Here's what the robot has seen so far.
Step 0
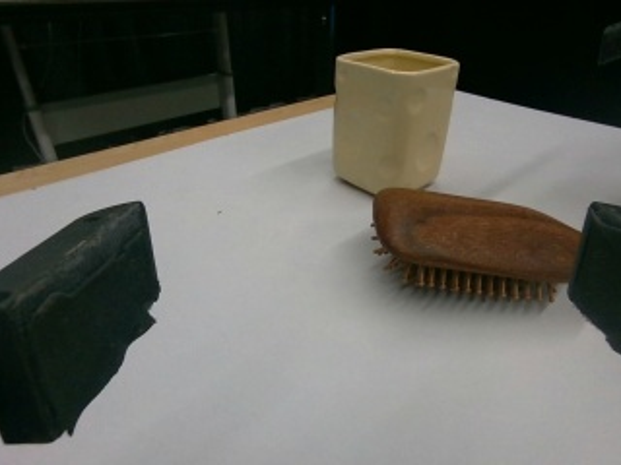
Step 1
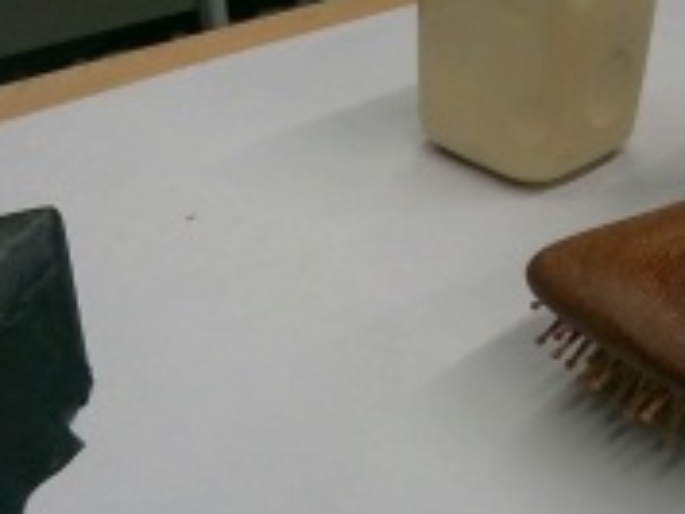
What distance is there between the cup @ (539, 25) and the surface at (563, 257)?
0.122 m
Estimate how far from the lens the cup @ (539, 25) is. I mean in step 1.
0.314 m
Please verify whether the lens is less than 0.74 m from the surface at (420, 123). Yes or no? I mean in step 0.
yes
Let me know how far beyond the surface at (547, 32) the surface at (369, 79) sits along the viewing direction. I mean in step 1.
0.162 m
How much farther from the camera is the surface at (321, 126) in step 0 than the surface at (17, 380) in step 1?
0.448 m
